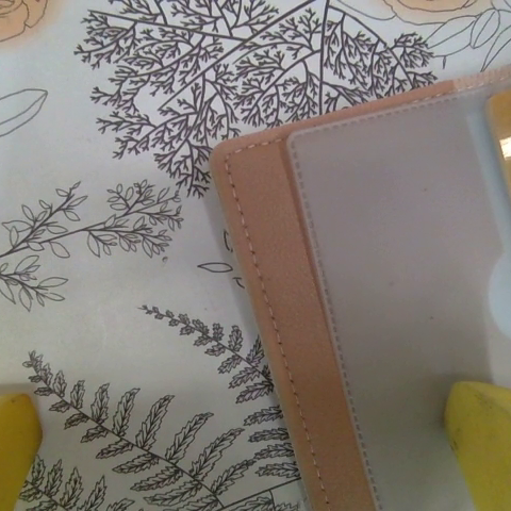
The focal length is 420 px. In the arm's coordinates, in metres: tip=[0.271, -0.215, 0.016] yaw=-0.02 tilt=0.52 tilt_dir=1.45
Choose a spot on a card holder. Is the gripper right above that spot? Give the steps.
Card holder: pixel (369, 213)
Spot straight below the gripper: (237, 404)
Offset right in the picture: about 0.031 m
Offset up in the picture: about 0.044 m
Picture right, in the arm's axes = (cos(yaw), sin(yaw)) = (cos(-0.02), sin(-0.02)) = (1.000, -0.020)
Picture up, in the arm's axes = (-sin(yaw), cos(yaw)) = (0.020, 1.000)
Move = offset right * picture right + offset up * picture up = 0.031 * (1.000, -0.020) + 0.044 * (0.020, 1.000) = (0.032, 0.043) m
Goal = tip + move = (0.271, -0.215) + (0.032, 0.043) = (0.303, -0.172) m
Distance to move = sqrt(0.032^2 + 0.043^2) = 0.054 m
Lined up (within 0.02 m)? 0.054 >= 0.02, so no
